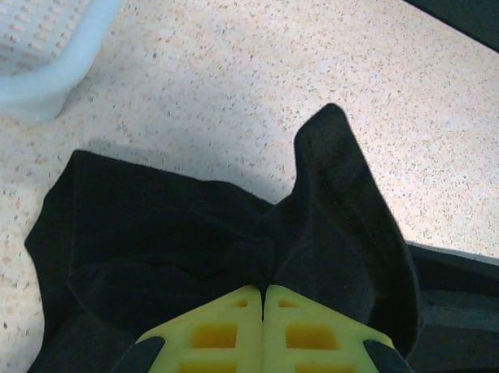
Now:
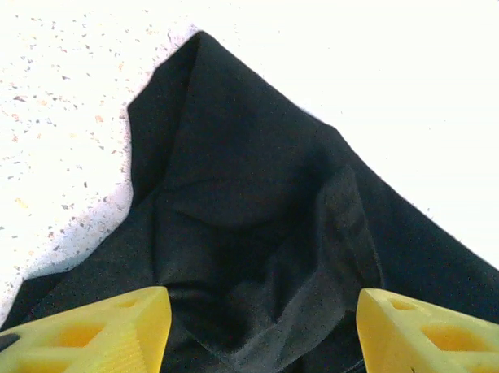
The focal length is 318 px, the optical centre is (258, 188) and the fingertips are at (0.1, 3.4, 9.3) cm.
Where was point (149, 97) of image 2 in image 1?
[46, 225]
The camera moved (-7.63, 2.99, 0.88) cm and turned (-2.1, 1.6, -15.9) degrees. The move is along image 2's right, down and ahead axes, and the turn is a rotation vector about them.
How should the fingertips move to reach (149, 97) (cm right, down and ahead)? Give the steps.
Same point in image 1: (46, 225)
Lens distortion: small
Without the rotation = (46, 225) rotated by (2.1, -1.6, 15.9) degrees = (33, 152)
Parallax in x = 33 - 149 = -116 px
Pixels from centre = 33 - 258 = -225 px
Depth = (focal length * move right - pixels from centre * move ahead) / parallax = (318 * (-7.63) - (-225) * 0.88) / (-116) = (-2426.34 - (-198)) / (-116) = -2228.34 / (-116) = 19.2 cm
Right of the camera = (x - centre x) * depth / focal length = (149 - 258) * 19.2 / 318 = -6.6 cm
Down from the camera = (y - centre y) * depth / focal length = (97 - 188) * 19.2 / 318 = -5.5 cm
From the fingertips = (right, down, depth) - fingertips = (-6.6, -5.5, 19.2) - (0.1, 3.4, 9.3) = (-6.7, -8.9, 9.9) cm
Is that point where the fingertips would close? no
